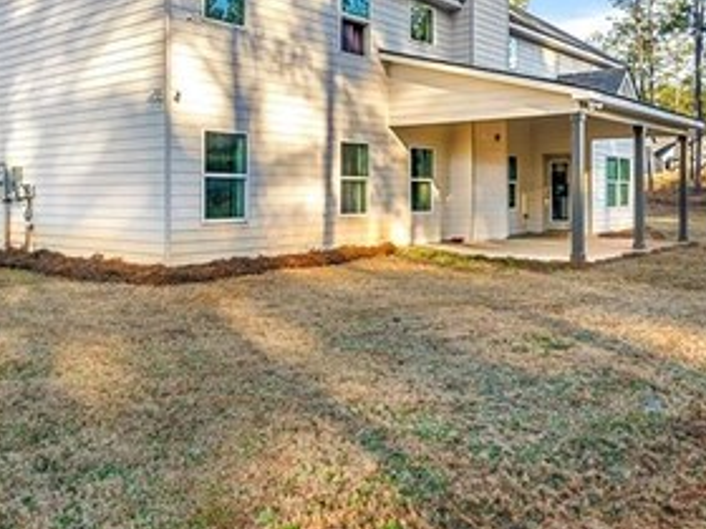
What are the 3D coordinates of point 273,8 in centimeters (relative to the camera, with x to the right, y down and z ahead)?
(-118, -404, 1003)

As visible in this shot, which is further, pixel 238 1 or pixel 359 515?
pixel 238 1

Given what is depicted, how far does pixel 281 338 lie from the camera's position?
586 centimetres

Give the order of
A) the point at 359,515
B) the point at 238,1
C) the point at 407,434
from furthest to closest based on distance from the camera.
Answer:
the point at 238,1 → the point at 407,434 → the point at 359,515

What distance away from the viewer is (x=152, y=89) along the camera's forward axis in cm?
914

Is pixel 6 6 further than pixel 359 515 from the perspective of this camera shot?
Yes

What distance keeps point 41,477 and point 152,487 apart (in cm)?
59

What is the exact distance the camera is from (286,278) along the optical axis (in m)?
9.16

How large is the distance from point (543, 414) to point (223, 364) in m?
2.47

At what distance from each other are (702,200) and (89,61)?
77.4ft

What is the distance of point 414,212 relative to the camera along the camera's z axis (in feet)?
41.6

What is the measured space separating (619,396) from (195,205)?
6.83m

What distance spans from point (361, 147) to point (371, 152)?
234 mm

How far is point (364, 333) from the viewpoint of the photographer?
5956 mm

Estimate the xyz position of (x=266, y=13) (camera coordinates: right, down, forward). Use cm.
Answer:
(-128, -392, 995)

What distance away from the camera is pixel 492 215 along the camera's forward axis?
13451mm

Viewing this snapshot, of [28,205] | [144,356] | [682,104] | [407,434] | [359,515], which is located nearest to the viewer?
[359,515]

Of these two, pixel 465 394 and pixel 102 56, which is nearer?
pixel 465 394

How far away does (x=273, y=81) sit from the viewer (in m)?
10.2

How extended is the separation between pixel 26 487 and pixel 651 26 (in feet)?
106

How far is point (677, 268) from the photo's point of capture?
9.55m

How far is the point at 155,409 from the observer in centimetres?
422

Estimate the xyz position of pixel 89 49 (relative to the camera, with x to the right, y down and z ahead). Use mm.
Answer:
(-3925, -3335, 10169)
